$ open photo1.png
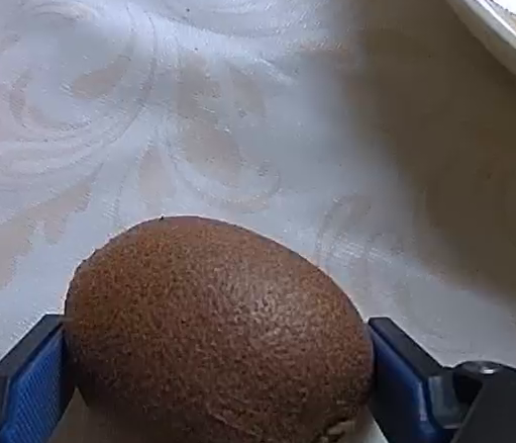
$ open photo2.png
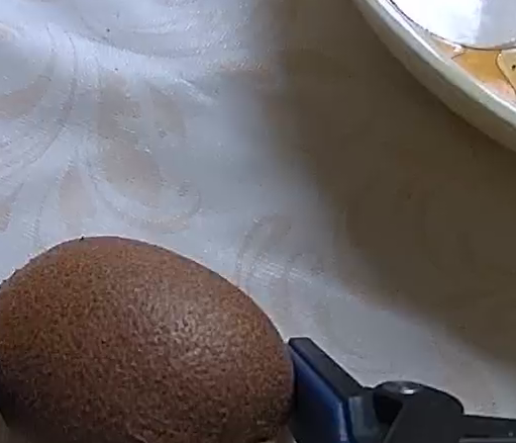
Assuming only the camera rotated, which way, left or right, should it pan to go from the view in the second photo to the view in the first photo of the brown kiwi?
left
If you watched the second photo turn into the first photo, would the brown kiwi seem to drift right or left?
right
